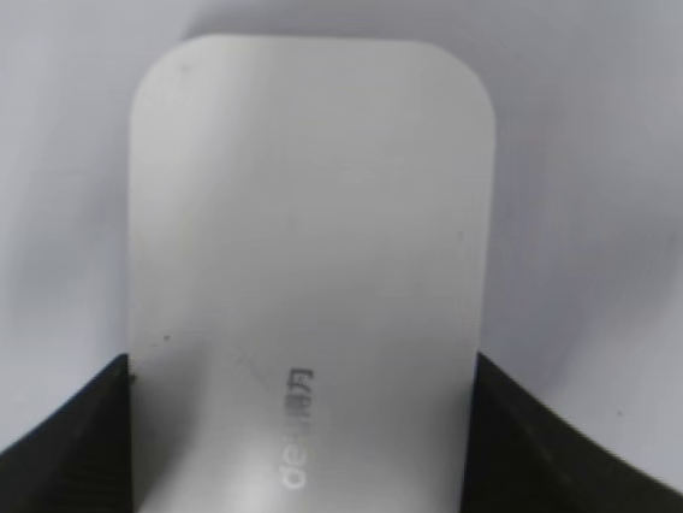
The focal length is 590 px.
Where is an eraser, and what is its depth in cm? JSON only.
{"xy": [304, 266], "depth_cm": 9.9}
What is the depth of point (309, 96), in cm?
9.7
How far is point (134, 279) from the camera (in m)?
0.101
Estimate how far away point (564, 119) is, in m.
0.136
